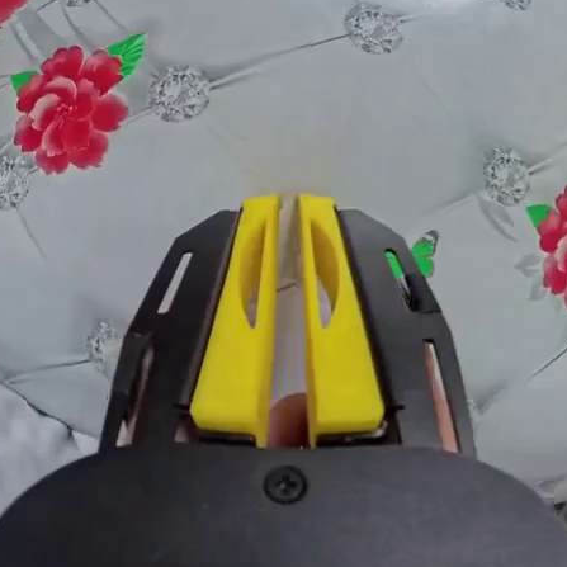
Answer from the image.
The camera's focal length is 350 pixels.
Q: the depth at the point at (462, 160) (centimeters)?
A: 11.9 cm
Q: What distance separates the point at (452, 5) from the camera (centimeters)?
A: 11.0 cm
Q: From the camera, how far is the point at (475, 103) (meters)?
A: 0.114 m
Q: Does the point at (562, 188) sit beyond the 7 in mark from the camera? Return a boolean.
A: False
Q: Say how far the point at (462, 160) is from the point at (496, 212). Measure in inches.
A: 1.1 in
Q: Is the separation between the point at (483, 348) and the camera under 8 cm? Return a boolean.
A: False
